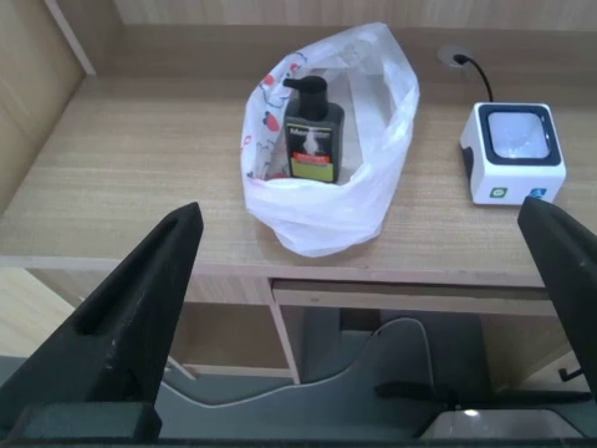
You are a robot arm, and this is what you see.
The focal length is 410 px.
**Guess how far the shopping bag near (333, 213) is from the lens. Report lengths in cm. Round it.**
approx. 40 centimetres

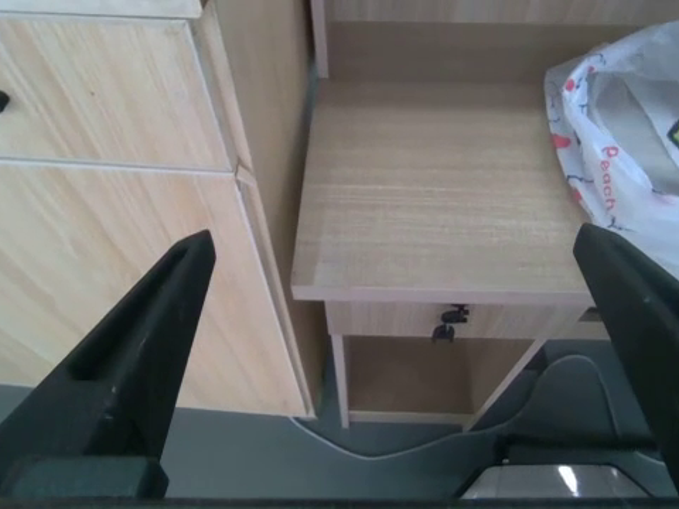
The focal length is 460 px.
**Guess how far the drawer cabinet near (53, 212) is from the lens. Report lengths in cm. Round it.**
approx. 46 centimetres

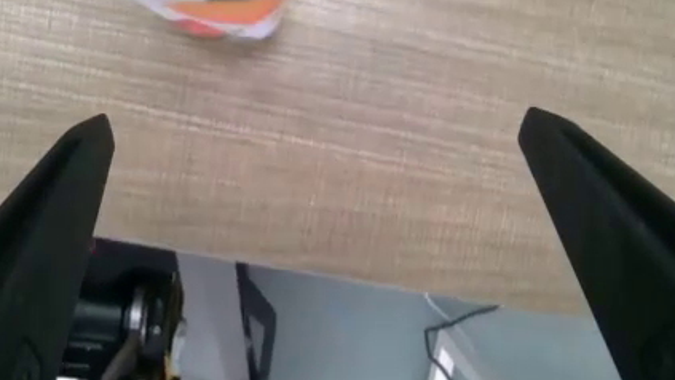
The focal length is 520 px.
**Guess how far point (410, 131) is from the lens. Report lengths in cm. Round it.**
approx. 25 centimetres

